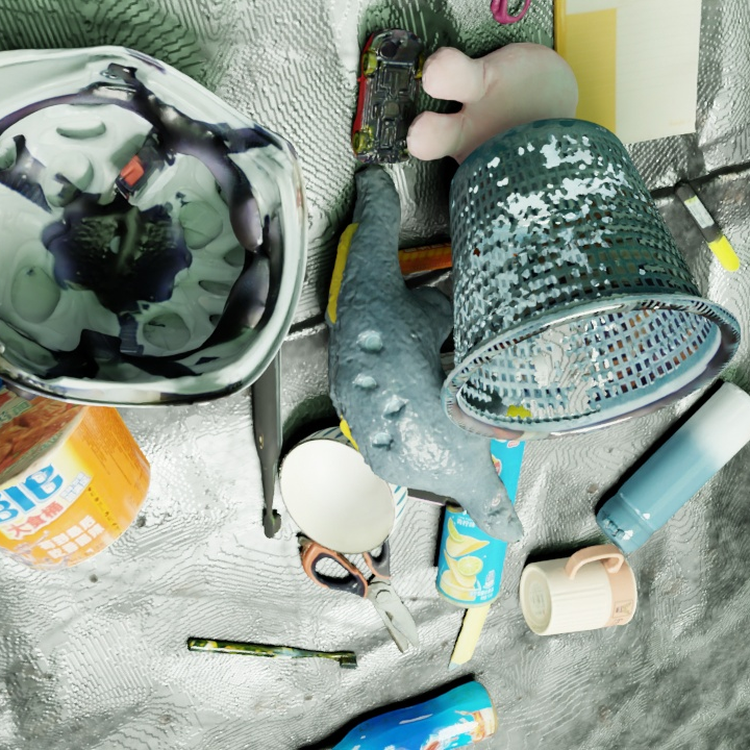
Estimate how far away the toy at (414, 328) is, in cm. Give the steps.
Edges: (376, 165), (492, 537)
True size parallel to the image plane: about 32.4 cm
Size in pixels = sqrt((492 - 376)^2 + (537 - 165)^2) = 390 px
Focal length: about 960 px
Depth = focal length * true size / size in pixels = 960 * 32.4 / 390 = 79.8 cm
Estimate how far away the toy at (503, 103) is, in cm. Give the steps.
Edges: (417, 116), (575, 116)
True size parallel to the image plane: about 12.8 cm
Size in pixels = 575 - 417 = 158 px
Depth = focal length * true size / size in pixels = 960 * 12.8 / 158 = 77.8 cm
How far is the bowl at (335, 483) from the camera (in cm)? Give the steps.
Edges: (289, 451), (386, 539)
True size parallel to the image plane: about 11.8 cm
Size in pixels = sqrt((386 - 289)^2 + (539 - 451)^2) = 131 px
Depth = focal length * true size / size in pixels = 960 * 11.8 / 131 = 86.5 cm
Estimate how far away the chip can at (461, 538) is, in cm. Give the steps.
Edges: (493, 439), (465, 606)
True size parallel to the image plane: about 16.9 cm
Size in pixels = sqrt((493 - 465)^2 + (606 - 439)^2) = 169 px
Depth = focal length * true size / size in pixels = 960 * 16.9 / 169 = 96.0 cm
